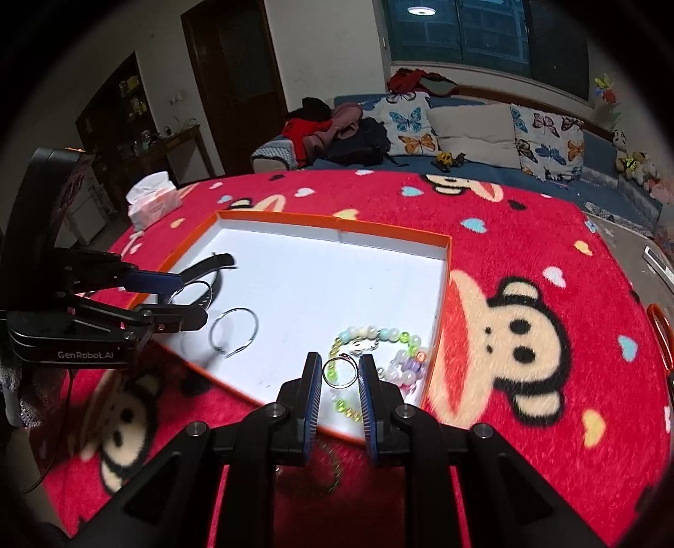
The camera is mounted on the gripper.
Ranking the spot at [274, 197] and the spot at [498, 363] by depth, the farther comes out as the spot at [274, 197].
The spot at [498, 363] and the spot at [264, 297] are 21.5 cm apart.
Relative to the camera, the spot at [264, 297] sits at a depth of 24.4 cm.
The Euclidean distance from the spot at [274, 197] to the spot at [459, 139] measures 146.8 cm.
